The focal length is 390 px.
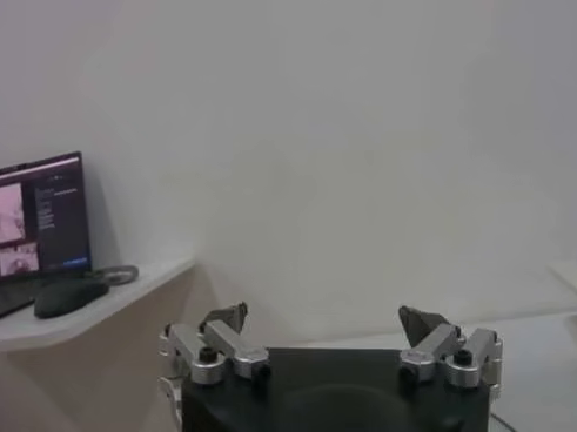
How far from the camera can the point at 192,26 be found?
750mm

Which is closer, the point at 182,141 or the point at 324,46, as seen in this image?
the point at 324,46

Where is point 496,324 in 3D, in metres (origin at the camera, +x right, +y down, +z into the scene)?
(0.357, 0.186, 0.639)

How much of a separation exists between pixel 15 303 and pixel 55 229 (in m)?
0.214

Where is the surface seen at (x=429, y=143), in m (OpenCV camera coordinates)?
(0.247, -0.126, 0.662)

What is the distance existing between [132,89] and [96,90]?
8.4 centimetres

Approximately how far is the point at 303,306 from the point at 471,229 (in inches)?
13.68

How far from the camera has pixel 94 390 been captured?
936 mm

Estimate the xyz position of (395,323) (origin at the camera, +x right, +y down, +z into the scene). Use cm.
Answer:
(20.3, 20.3, 72.0)

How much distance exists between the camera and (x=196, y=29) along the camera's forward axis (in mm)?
748

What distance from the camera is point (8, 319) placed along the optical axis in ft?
1.934

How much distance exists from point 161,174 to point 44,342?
0.407m

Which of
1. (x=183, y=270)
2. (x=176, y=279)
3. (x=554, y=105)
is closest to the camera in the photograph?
(x=554, y=105)

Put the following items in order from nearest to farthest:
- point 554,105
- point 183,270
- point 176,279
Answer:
point 554,105, point 183,270, point 176,279

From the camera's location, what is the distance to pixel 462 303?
68.5cm

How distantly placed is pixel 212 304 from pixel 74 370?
414 mm

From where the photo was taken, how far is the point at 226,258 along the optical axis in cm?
79.6

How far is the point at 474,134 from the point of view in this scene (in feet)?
2.104

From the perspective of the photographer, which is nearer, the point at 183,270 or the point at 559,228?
the point at 559,228

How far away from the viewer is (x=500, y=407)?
0.455 meters

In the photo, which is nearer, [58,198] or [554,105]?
[554,105]

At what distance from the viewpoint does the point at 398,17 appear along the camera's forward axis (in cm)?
64.9

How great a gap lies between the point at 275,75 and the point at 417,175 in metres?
0.318
